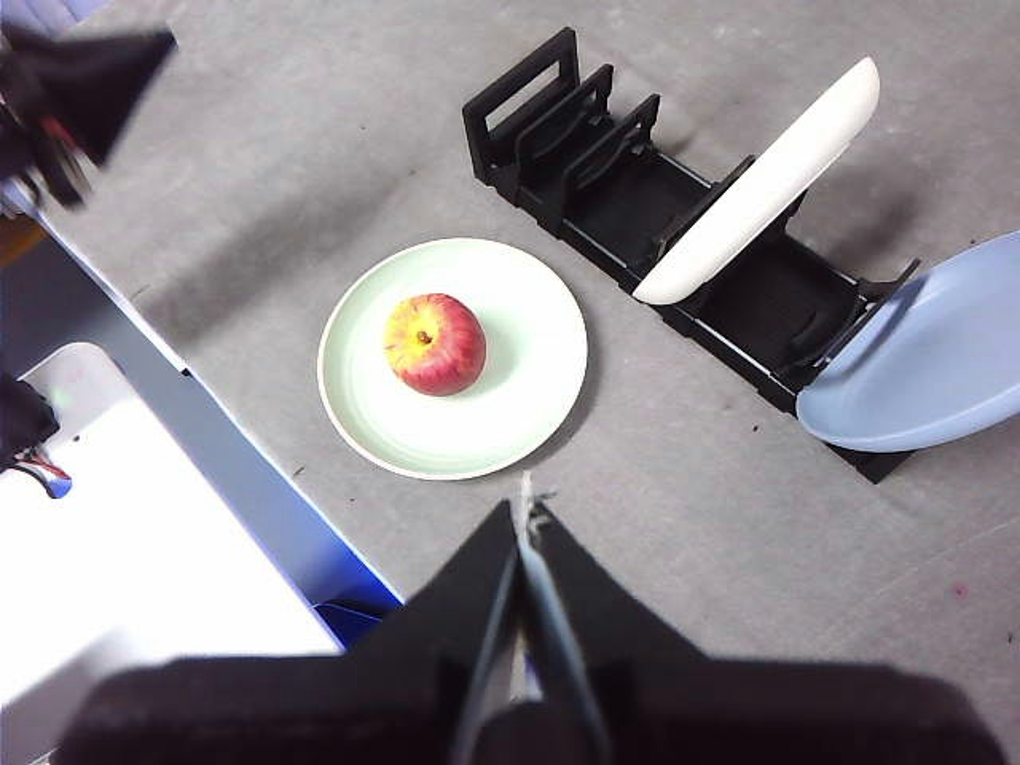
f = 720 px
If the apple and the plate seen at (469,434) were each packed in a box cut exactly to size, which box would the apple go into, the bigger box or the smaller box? the smaller box
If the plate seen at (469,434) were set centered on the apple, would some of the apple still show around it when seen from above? no
